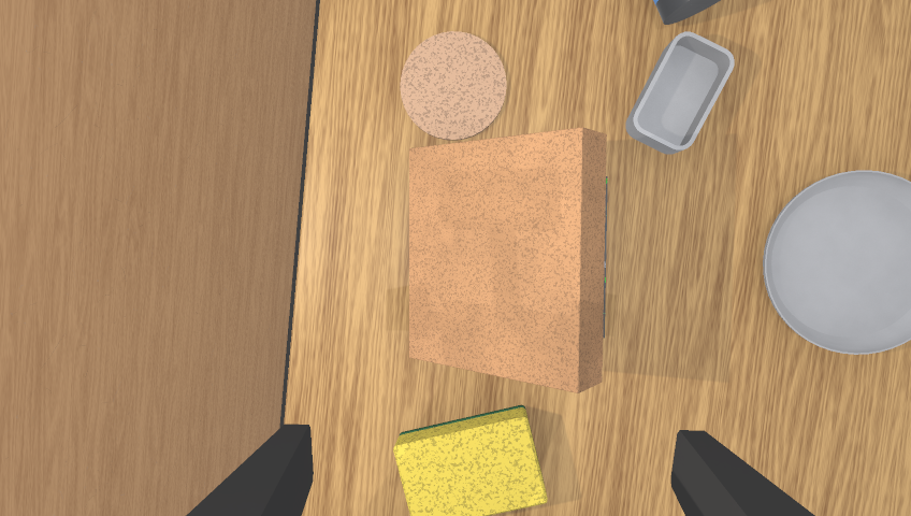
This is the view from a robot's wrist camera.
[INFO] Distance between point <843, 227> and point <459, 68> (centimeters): 34.0 cm
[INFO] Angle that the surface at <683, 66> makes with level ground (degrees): 0 degrees
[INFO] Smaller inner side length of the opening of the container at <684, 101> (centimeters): 4.5 cm
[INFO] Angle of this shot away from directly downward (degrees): 5 degrees
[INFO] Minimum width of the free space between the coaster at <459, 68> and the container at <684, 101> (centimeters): 10.3 cm
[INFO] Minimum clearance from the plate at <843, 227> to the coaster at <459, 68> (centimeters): 23.8 cm
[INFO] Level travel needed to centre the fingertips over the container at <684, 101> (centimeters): 21.9 cm
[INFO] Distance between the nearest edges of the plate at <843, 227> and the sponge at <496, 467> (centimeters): 21.8 cm
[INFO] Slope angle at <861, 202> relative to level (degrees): 0 degrees
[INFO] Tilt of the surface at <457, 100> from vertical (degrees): 90 degrees
